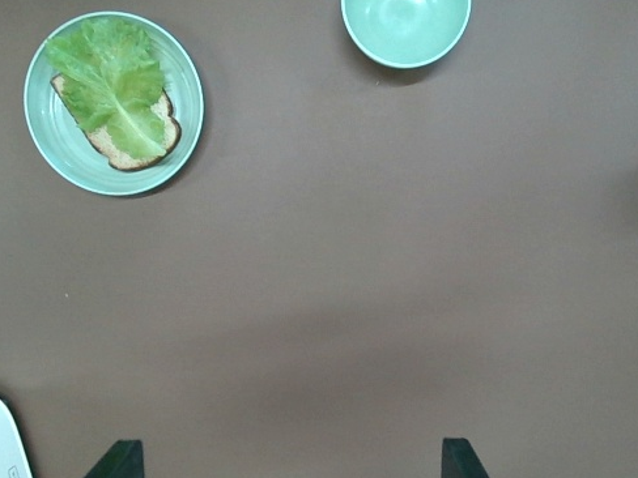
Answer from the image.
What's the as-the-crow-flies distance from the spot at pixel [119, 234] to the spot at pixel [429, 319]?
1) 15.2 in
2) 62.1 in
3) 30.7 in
1
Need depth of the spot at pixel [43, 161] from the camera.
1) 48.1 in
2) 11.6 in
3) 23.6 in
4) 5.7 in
3
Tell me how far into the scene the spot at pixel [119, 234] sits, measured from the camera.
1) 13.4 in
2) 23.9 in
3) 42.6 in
2
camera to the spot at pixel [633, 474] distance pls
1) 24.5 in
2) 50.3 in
1
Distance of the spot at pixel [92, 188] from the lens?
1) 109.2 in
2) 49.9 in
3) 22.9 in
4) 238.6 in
3
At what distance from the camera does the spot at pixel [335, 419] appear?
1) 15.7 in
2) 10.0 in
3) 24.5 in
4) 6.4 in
3
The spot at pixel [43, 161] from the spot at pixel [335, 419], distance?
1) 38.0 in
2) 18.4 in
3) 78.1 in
2
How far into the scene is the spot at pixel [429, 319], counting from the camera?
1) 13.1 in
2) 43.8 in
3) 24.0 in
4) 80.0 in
3
